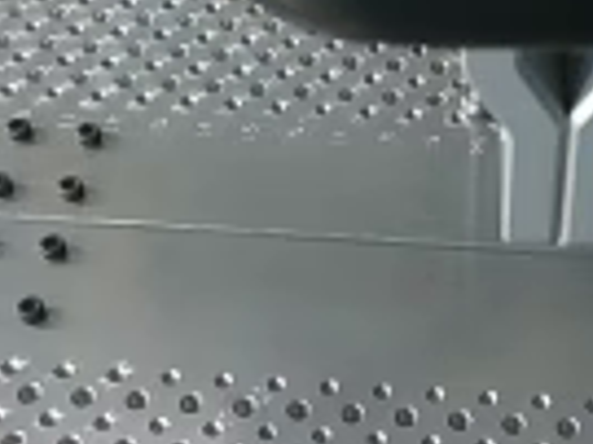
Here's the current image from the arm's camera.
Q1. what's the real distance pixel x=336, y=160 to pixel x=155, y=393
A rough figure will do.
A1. ~5 inches

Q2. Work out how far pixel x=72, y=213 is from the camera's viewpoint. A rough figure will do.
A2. Somewhere near 22 inches.

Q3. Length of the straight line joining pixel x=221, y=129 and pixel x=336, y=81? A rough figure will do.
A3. About 2 inches, straight-line.

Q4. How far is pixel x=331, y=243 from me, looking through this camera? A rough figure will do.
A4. Estimated at 21 inches.

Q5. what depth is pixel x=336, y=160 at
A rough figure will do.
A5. About 23 inches from the camera.

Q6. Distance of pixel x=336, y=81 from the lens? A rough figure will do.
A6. Looks like 24 inches.

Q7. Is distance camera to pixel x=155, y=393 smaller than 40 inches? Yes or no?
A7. Yes.

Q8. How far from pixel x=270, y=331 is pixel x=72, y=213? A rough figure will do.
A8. roughly 4 inches

